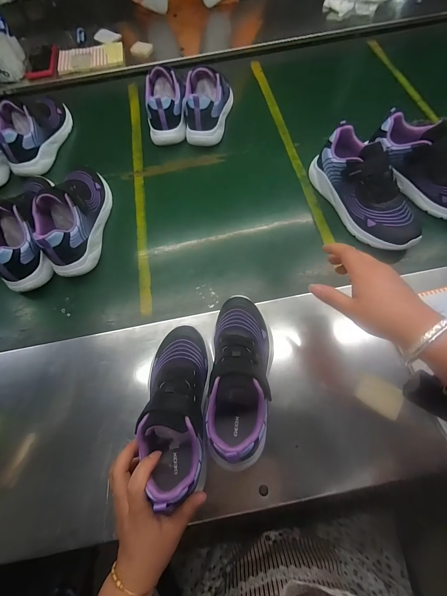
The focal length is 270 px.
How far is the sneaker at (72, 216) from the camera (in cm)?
50.6
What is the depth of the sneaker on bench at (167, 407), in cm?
32.9
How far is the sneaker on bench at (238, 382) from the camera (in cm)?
35.0
